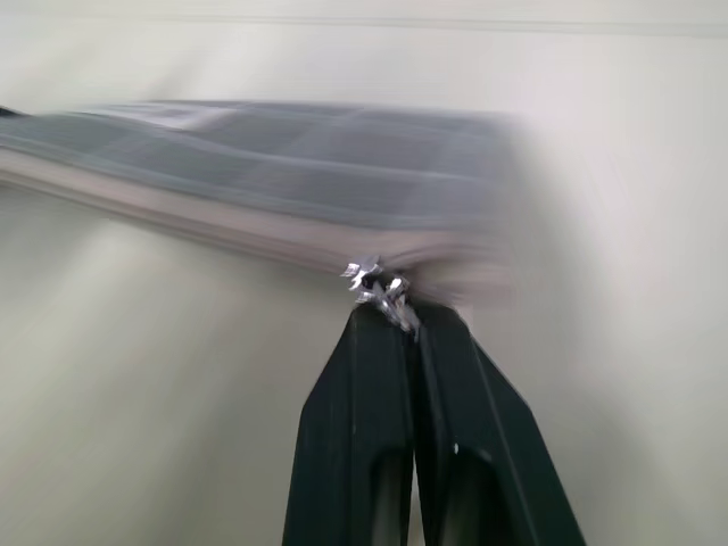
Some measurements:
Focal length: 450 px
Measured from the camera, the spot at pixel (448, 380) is 65 millimeters away.
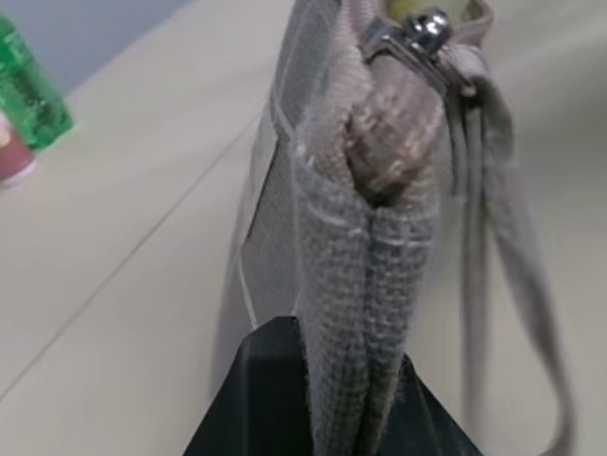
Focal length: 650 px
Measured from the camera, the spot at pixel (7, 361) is 296 millimeters away.
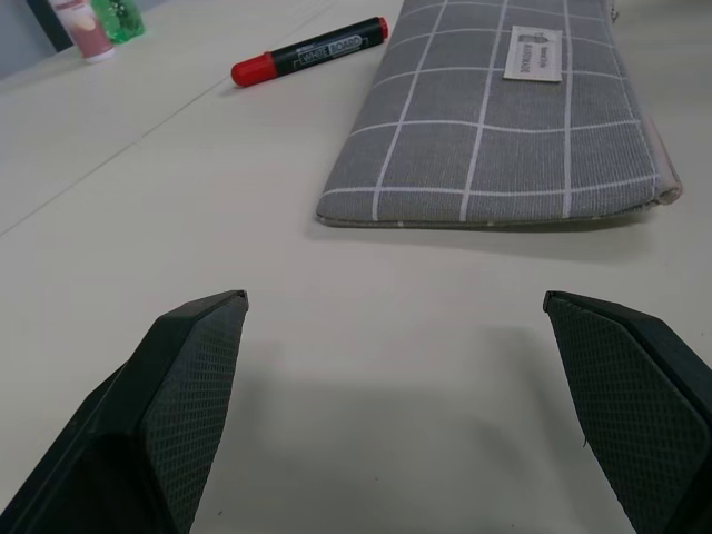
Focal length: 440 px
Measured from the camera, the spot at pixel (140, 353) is 69 millimeters away.
